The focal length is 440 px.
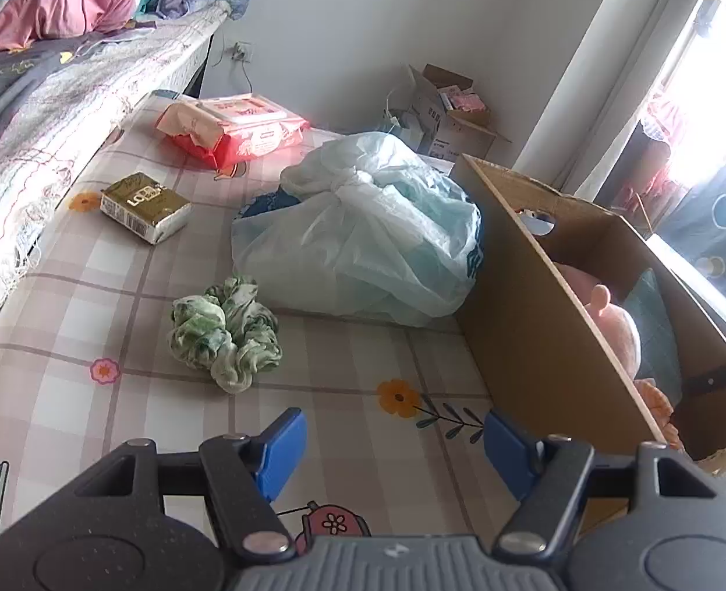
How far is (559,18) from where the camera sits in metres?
1.424

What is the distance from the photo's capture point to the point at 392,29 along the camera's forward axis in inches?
68.08

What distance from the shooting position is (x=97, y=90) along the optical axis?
1.415 feet

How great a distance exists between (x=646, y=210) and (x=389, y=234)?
9.133 feet

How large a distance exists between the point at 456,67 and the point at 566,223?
1731mm

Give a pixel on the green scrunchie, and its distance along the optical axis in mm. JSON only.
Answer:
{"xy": [225, 334], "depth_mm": 269}

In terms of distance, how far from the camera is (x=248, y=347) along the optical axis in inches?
10.36

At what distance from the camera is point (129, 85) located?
505 mm

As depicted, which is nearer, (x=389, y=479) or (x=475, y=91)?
(x=389, y=479)

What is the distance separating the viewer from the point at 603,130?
1535 millimetres

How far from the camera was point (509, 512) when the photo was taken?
26.6 cm

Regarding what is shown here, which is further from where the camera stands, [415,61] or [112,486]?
[415,61]

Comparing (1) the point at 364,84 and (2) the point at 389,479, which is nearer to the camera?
(2) the point at 389,479

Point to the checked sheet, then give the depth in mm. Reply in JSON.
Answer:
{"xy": [100, 291], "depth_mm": 289}

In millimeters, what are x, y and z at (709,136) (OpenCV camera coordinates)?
(2078, -1012, 1887)

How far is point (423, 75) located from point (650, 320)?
175.1cm

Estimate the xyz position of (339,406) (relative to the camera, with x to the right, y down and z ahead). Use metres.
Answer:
(-0.017, 0.077, 0.298)

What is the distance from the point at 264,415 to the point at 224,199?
26.0 cm

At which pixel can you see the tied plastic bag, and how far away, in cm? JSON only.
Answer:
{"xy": [362, 232], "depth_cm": 32.8}

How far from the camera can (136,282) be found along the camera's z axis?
0.311 meters
